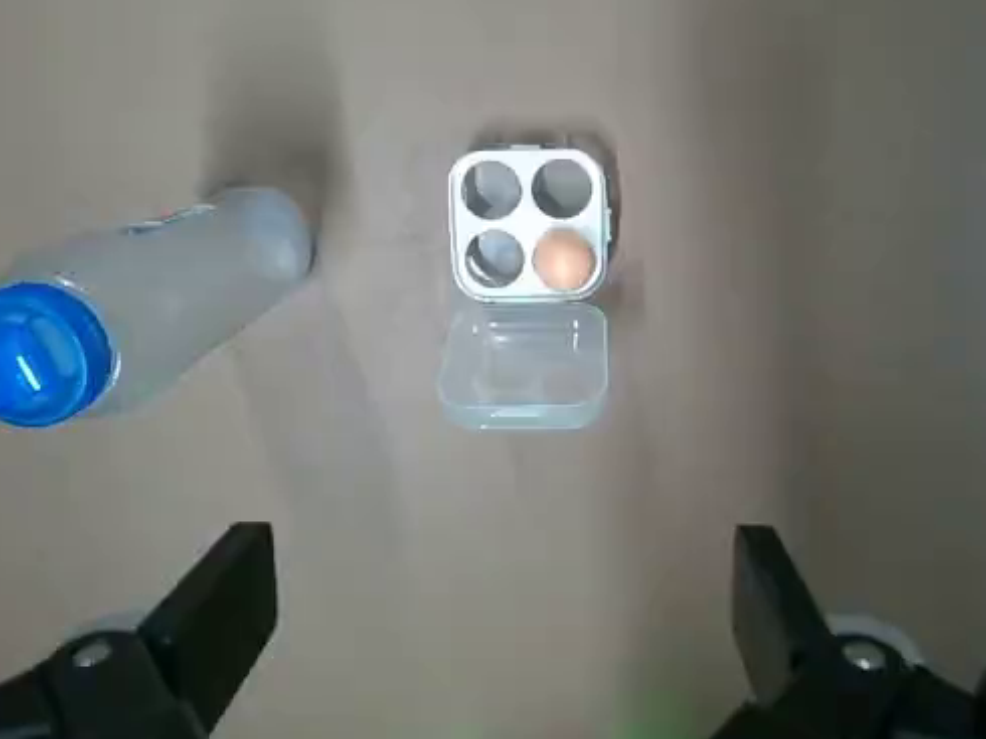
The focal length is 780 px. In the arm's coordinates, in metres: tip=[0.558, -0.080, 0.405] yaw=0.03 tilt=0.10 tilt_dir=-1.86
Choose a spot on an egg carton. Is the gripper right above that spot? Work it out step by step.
Egg carton: at (526, 222)
Spot straight below the gripper: (564, 238)
Error right in the picture ≈ -0.027 m
Error up in the picture ≈ 0.010 m
Picture right, in the arm's axes = (cos(yaw), sin(yaw)) = (cos(0.03), sin(0.03)) = (1.000, 0.030)
Picture up, in the arm's axes = (-sin(yaw), cos(yaw)) = (-0.030, 1.000)
Move = error right × picture right + error up × picture up = -0.027 × (1.000, 0.030) + 0.010 × (-0.030, 1.000) = (-0.027, 0.009) m
Target = tip + move = (0.558, -0.080) + (-0.027, 0.009) = (0.531, -0.071) m
Distance to move = √((-0.027)² + 0.009²) = 0.028 m
Lined up (within 0.02 m)? 0.028 ≥ 0.02, so no
